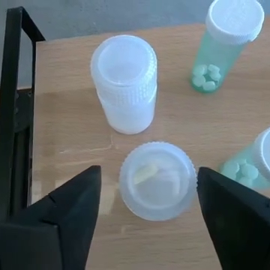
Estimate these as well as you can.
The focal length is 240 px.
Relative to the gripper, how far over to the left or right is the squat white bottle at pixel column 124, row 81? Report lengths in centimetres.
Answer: It's 1.2 centimetres to the left.
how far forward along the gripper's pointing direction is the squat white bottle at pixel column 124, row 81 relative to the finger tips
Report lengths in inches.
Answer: 0.6 inches ahead.
